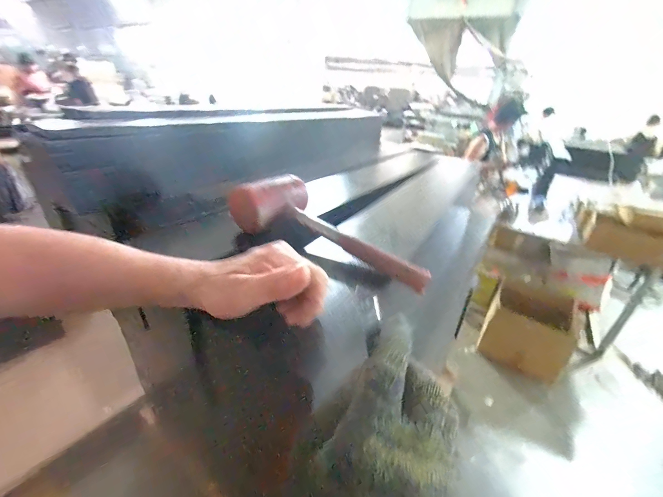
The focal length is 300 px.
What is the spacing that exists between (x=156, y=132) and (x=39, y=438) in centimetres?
128.3

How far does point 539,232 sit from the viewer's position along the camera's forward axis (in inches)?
71.47

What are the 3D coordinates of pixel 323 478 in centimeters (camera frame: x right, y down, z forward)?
(-0.5, 12.7, 16.3)

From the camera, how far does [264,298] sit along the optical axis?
0.708ft

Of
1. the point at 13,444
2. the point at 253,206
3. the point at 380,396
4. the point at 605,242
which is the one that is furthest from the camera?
the point at 605,242

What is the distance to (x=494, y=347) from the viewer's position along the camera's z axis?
82.92 inches

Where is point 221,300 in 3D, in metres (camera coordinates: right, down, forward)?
(-0.085, 0.040, 0.227)

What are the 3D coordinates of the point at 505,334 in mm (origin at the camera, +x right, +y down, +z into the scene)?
(1239, 609, 2114)

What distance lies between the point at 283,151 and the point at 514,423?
6.792 feet

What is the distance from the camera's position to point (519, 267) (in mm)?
2437

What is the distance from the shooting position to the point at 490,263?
2.264m

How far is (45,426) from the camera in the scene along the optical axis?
1094mm

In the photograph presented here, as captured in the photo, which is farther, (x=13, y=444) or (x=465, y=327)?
(x=465, y=327)

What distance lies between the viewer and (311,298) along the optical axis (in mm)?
241

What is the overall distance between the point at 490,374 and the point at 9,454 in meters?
2.399

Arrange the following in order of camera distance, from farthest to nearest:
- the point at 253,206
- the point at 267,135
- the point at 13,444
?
the point at 13,444 > the point at 267,135 > the point at 253,206

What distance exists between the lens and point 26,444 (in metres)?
1.025

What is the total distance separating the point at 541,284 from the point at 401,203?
6.307ft

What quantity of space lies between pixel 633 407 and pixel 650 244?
1088 millimetres

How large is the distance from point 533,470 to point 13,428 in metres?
2.678

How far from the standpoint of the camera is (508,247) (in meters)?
2.532

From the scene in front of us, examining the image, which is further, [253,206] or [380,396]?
[253,206]

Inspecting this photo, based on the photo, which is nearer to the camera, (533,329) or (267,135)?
(267,135)
